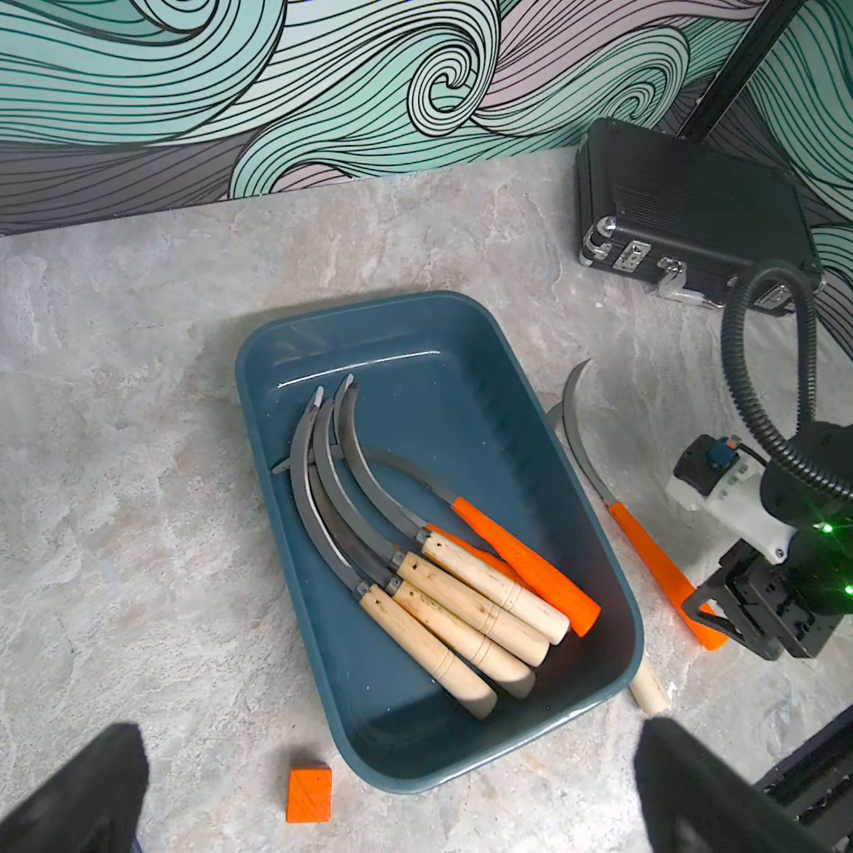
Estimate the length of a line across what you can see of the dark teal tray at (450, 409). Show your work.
Physical size ≈ 35.3 cm
Opposite edges: (367, 303), (510, 750)
Size in the image = √((510 − 367)² + (750 − 303)²) = 469 px
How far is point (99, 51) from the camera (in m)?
0.427
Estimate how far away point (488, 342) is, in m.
0.485
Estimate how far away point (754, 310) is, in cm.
63.8
